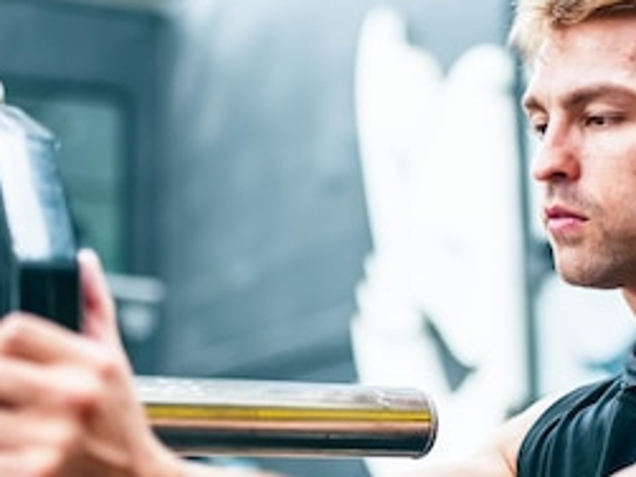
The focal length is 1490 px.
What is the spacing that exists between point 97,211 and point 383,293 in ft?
11.0

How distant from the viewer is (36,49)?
9332mm

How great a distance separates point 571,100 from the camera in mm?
1376

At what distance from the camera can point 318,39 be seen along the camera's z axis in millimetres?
7783

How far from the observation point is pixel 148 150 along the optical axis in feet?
32.0

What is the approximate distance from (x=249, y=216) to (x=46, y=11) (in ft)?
6.74

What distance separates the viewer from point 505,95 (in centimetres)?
596

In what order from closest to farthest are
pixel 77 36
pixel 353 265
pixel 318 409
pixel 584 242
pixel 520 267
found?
pixel 318 409 → pixel 584 242 → pixel 520 267 → pixel 353 265 → pixel 77 36

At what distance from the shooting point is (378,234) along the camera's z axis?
684cm

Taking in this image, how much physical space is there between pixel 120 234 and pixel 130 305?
3.49 meters

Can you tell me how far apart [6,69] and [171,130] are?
1.08m

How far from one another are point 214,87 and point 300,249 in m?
1.69

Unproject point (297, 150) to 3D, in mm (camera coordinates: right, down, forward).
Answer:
(-104, -458, 7869)

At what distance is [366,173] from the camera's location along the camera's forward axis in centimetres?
702

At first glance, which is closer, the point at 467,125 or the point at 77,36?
the point at 467,125

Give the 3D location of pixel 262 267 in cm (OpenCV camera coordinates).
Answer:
(-30, 16, 820)

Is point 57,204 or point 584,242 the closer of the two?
point 57,204

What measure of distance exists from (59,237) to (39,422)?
97 millimetres

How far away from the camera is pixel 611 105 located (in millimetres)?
1364

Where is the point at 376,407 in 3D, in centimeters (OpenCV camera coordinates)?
(4, 12, 107)

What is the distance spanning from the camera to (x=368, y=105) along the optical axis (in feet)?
23.2

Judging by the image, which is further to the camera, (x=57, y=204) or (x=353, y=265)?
(x=353, y=265)

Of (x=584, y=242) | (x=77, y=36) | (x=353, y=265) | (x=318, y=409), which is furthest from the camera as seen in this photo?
(x=77, y=36)
